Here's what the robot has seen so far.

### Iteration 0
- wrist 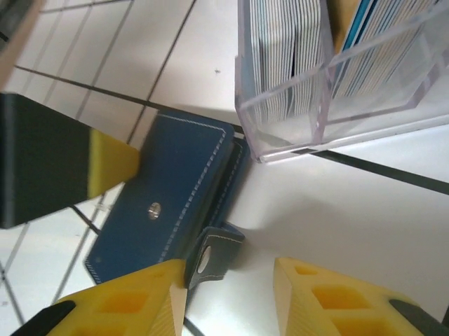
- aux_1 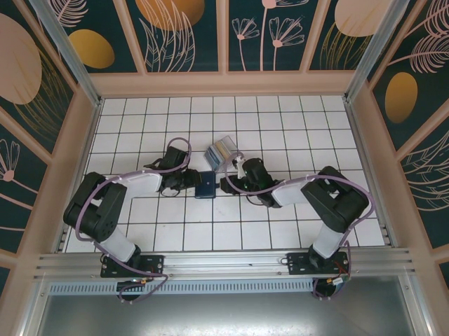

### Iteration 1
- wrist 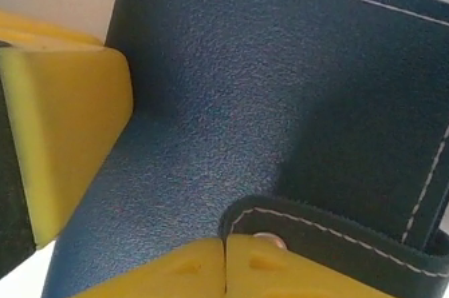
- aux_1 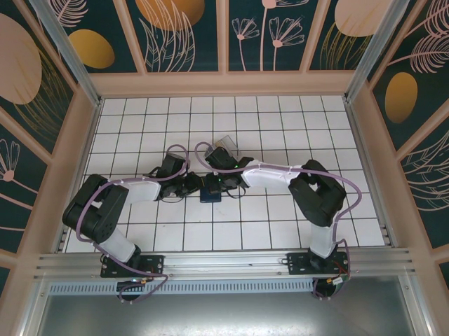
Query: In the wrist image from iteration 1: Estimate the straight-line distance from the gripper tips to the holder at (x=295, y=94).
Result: It's 3.4 centimeters.
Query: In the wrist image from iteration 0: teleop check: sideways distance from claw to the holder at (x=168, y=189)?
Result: Roughly 3.0 centimeters left for the holder at (x=168, y=189).
